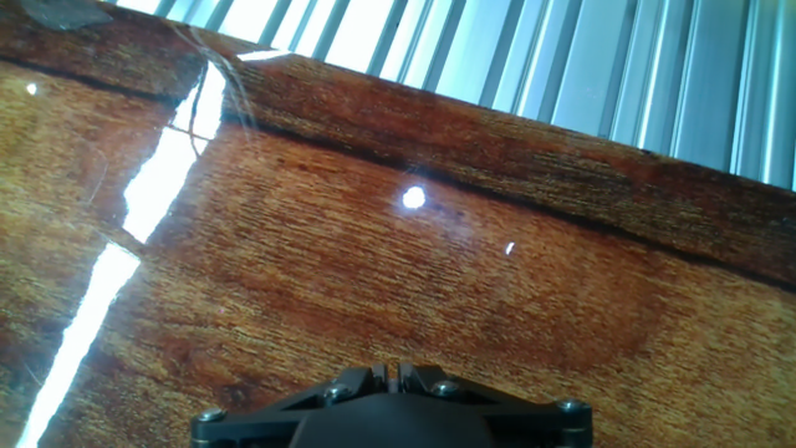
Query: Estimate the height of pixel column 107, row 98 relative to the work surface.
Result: 0.0 centimetres.
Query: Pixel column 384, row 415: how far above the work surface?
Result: 20.9 centimetres.
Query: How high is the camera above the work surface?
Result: 32.1 centimetres.
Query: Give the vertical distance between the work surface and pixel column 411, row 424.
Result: 21.2 centimetres.
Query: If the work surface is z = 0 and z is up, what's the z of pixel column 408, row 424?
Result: 21.2 centimetres.
